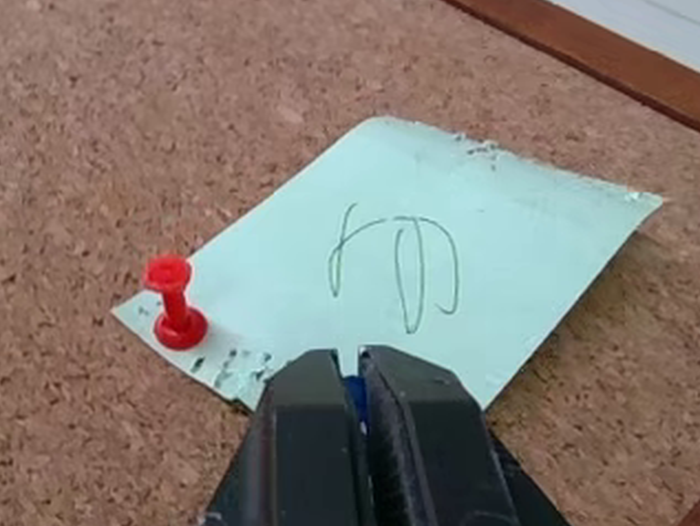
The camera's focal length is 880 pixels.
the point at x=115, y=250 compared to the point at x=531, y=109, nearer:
point at x=115, y=250
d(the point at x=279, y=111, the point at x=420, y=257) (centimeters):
5
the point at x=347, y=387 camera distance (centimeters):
9
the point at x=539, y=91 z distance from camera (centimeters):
19
